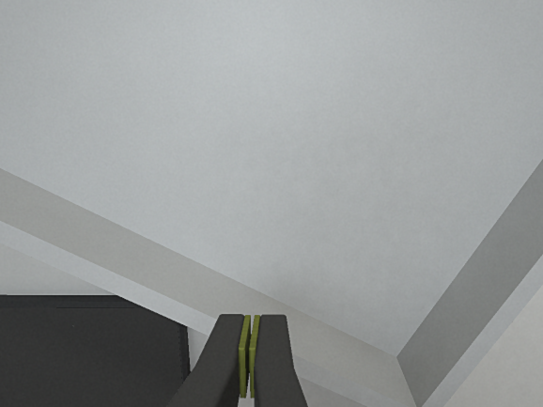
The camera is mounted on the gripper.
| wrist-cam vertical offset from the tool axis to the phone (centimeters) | 4.3 down |
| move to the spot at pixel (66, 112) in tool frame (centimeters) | 6.8 left, 6.0 up, 4.7 forward |
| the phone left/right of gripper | left |
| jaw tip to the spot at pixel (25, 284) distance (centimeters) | 11.1 |
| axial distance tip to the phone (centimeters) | 4.3 |
